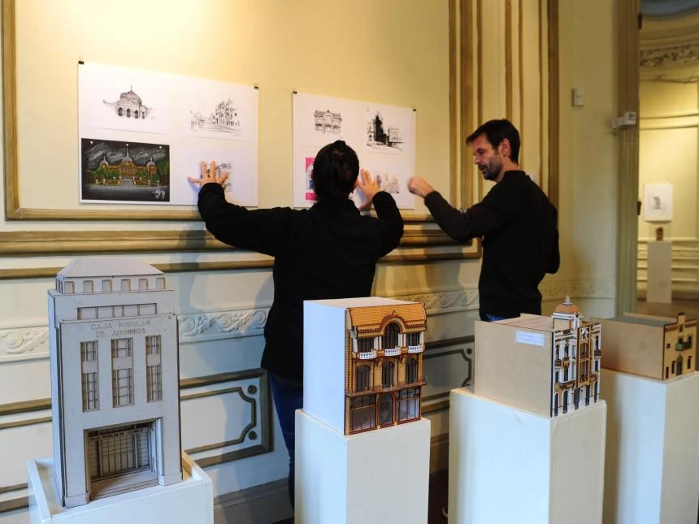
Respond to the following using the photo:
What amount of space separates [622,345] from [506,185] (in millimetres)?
845

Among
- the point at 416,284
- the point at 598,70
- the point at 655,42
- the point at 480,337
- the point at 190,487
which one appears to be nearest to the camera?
the point at 190,487

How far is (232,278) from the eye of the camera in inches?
98.0

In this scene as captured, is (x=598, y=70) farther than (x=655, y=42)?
No

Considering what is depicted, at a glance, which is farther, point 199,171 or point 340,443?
point 199,171

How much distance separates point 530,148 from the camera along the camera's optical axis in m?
3.68

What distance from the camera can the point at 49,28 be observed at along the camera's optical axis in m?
2.05

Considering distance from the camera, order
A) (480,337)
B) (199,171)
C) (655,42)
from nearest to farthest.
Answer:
(480,337) < (199,171) < (655,42)

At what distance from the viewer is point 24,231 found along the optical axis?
6.68 feet

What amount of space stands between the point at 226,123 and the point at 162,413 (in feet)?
4.70

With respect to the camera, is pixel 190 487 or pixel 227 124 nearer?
pixel 190 487

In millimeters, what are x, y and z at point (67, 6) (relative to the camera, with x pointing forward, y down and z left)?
(2080, -954, 1056)

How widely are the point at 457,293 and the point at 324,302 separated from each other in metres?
1.72

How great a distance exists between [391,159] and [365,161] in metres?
0.17

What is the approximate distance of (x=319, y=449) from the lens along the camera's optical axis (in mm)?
1687

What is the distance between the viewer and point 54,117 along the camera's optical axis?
6.79 feet

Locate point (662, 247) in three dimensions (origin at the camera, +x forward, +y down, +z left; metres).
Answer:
(8.48, -0.22, -4.69)

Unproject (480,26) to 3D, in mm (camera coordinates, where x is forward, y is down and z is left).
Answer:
(3342, -1399, -779)

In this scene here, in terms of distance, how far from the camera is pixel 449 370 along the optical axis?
3.30m

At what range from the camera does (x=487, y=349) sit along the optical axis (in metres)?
1.93

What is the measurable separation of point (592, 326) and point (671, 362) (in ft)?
1.70

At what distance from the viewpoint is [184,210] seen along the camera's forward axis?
2.35 meters

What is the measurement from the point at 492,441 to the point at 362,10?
2.15 metres
